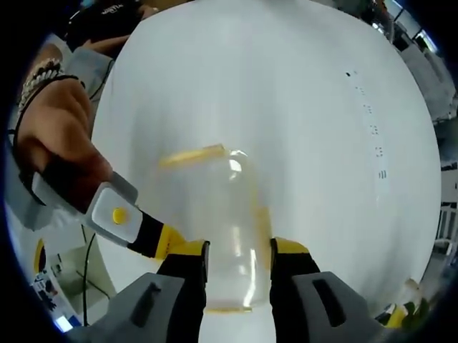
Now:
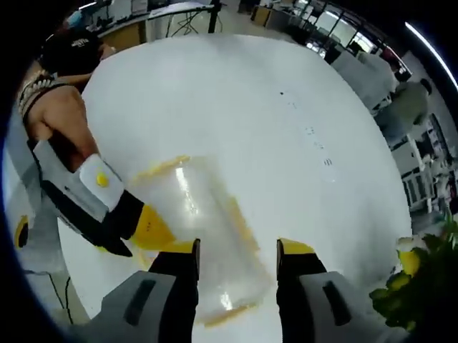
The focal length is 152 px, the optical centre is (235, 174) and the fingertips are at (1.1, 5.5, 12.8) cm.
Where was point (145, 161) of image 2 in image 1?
[177, 145]
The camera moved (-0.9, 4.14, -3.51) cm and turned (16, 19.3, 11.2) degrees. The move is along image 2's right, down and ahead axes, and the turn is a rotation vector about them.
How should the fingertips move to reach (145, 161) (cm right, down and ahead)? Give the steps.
Match in image 1: (177, 145)
Lens distortion: too large to triangulate
Estimated depth ≈ 21.0 cm
Right of the camera ≈ -14.3 cm
Down from the camera ≈ -1.9 cm
From the fingertips = (right, down, depth) − fingertips = (-14.3, -1.9, 21.0) − (1.1, 5.5, 12.8) = (-15.4, -7.4, 8.2) cm
Between the fingers? no
